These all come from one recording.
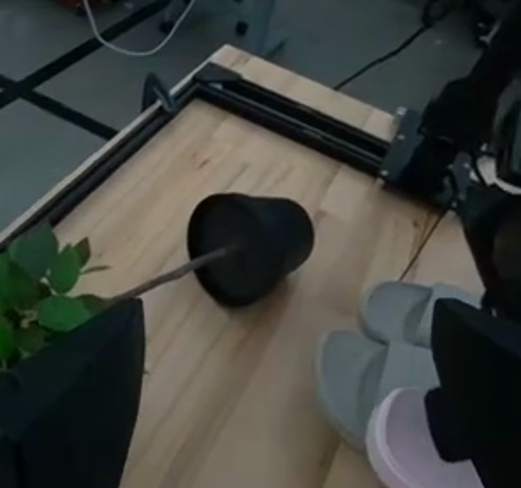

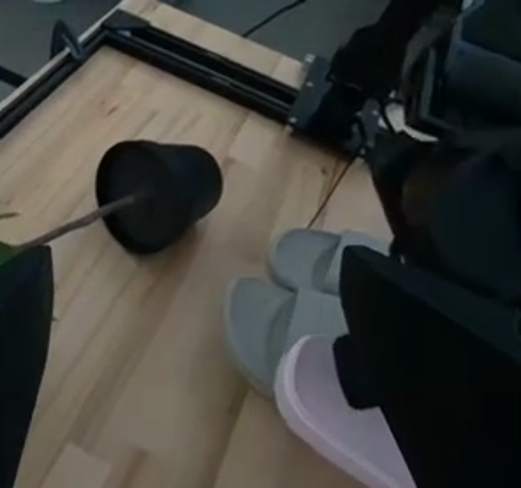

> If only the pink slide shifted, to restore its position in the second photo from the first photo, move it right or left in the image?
Left
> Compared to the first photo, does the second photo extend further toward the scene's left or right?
Right
